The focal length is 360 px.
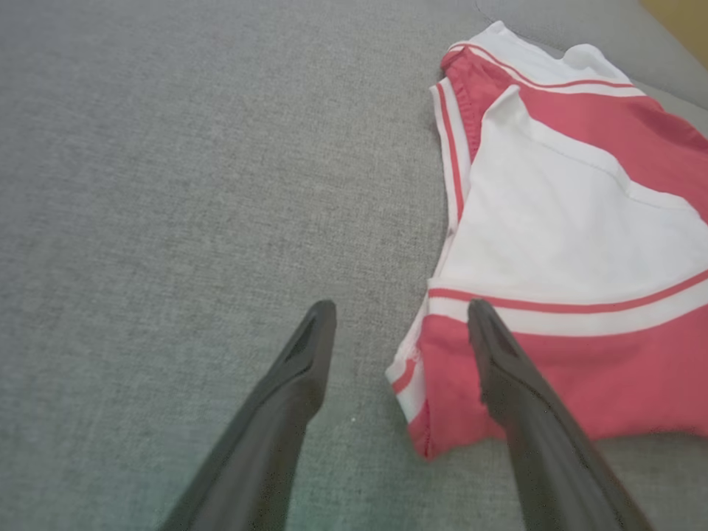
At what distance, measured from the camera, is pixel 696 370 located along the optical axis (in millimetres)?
125

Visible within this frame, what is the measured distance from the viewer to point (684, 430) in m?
0.115

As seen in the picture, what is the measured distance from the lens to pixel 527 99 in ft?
0.690

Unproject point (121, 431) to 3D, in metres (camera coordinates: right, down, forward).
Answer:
(-0.065, 0.046, 0.105)

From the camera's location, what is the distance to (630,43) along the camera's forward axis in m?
0.527

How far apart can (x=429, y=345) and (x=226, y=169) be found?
0.346 ft

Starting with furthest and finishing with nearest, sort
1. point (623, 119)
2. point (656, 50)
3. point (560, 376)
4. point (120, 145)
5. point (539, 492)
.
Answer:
point (656, 50)
point (623, 119)
point (120, 145)
point (560, 376)
point (539, 492)

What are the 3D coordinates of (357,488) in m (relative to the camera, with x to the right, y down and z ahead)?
(0.001, 0.066, 0.103)

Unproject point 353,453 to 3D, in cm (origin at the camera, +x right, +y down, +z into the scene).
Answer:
(0.0, 5.7, 10.8)

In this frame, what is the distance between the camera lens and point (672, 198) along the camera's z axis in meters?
0.185

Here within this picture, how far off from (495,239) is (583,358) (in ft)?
0.188

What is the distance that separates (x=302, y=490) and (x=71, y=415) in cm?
6.7

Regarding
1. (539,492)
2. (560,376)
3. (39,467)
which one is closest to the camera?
(539,492)

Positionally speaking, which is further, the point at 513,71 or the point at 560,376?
the point at 513,71

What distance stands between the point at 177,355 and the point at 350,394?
54 mm

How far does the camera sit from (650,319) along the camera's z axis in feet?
0.446

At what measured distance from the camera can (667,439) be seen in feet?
0.404

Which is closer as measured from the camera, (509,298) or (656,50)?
(509,298)

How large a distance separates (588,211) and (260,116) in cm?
16.0

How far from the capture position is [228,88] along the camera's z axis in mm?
179

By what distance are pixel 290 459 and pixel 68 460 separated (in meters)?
0.072

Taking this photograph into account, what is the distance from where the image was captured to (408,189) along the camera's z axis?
0.534 ft

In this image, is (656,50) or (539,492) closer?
(539,492)
